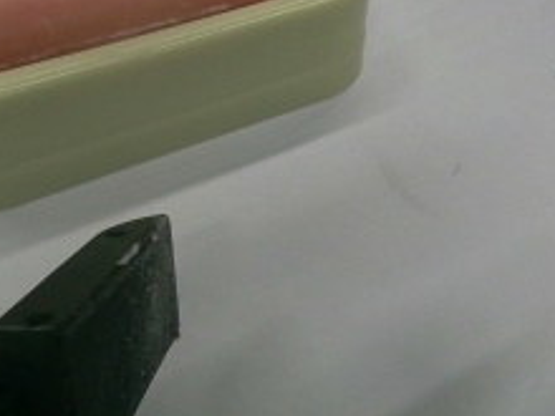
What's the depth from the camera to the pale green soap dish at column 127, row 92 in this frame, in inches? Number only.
5
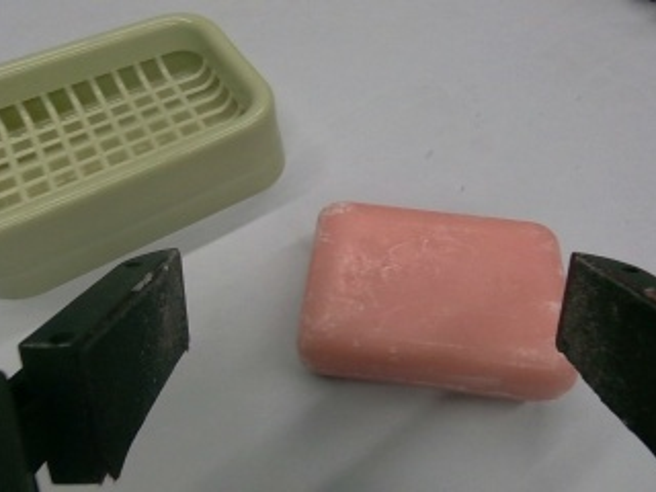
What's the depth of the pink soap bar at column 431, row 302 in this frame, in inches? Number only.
5
